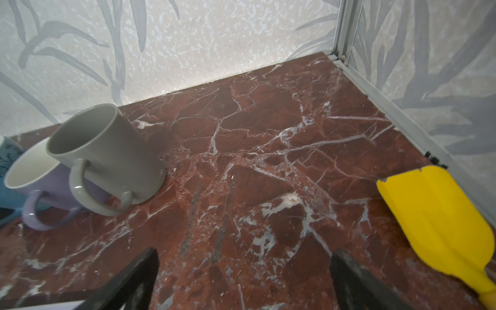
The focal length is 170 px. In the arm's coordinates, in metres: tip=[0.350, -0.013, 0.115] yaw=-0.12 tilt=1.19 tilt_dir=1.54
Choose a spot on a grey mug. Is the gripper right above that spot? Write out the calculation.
Grey mug: at (112, 150)
Spot straight below the gripper: (262, 284)
Offset right in the image ≈ -0.147 m
Offset up in the image ≈ 0.110 m
Image right, in the arm's axes = (cos(yaw), sin(yaw)) = (cos(-0.12), sin(-0.12)) = (0.993, -0.120)
Image up, in the arm's axes = (-sin(yaw), cos(yaw)) = (0.120, 0.993)
Move = offset right × image right + offset up × image up = -0.147 × (0.993, -0.120) + 0.110 × (0.120, 0.993) = (-0.133, 0.127) m
New position = tip + move = (0.350, -0.013) + (-0.133, 0.127) = (0.217, 0.114) m
Distance to move = √((-0.133)² + 0.127²) = 0.184 m
Lined up (within 0.02 m)? 0.184 ≥ 0.02, so no
